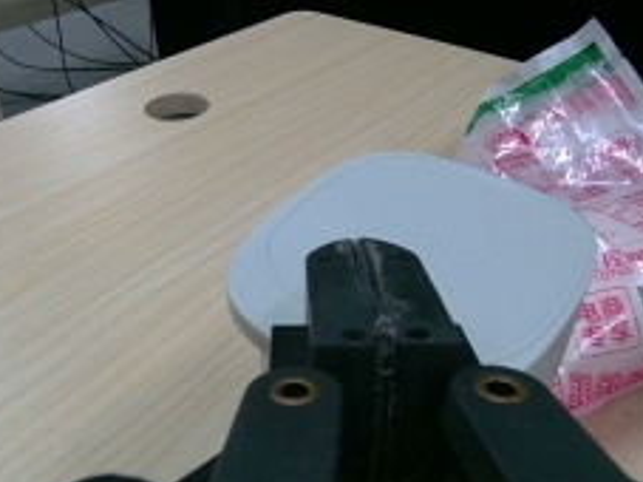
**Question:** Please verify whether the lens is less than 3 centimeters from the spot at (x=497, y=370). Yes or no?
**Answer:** No.

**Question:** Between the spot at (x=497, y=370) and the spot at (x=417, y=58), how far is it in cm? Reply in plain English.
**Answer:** It comes to 52.9 centimeters.

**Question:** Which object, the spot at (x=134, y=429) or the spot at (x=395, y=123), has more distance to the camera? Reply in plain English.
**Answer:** That's the spot at (x=395, y=123).

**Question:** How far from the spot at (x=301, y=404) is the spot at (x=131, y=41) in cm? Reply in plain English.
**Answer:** Close to 196.6 centimeters.

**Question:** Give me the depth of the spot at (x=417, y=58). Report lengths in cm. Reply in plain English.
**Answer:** 56.9 centimeters or so.

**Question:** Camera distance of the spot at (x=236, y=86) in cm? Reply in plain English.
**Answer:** The spot at (x=236, y=86) sits about 50.8 centimeters away.

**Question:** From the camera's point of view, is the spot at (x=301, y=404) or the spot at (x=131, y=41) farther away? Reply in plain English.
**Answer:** That's the spot at (x=131, y=41).

